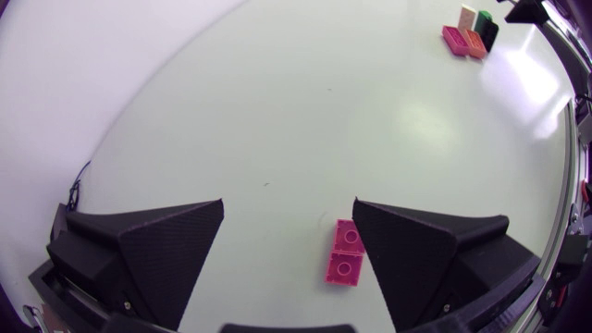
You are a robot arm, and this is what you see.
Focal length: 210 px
1. Looking at this photo, what's the depth of the small red brick at pixel [344, 254] in cm? Round it.
17 centimetres
2. So how far away from us is the spot at pixel [462, 117] in this picture in cm? Round it.
20 centimetres
3. Is distance camera to the spot at pixel [364, 42] smaller than 70 centimetres? Yes or no?
Yes
4. What is the distance between the camera and the spot at pixel [246, 275] in cm? Round it.
21 centimetres
5. Say which is nearer to the lens: the spot at pixel [235, 80] or the spot at pixel [157, 89].
The spot at pixel [235, 80]
